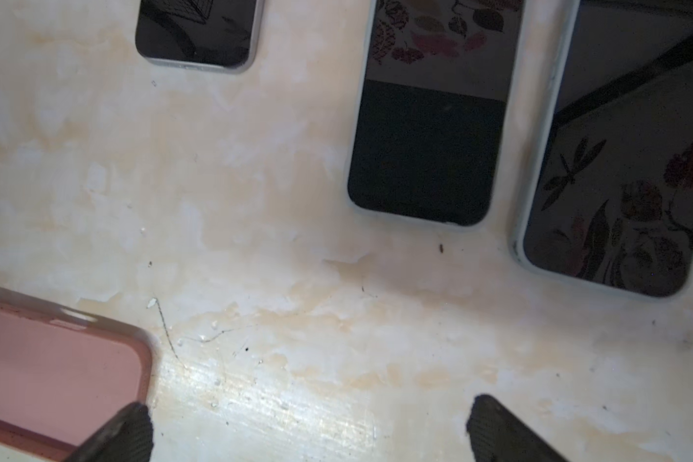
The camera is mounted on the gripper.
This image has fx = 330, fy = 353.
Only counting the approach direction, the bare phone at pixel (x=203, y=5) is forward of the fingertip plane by 15.6 centimetres.
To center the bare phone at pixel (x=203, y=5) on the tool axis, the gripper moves 5.6 centimetres to the left and 10.9 centimetres up.
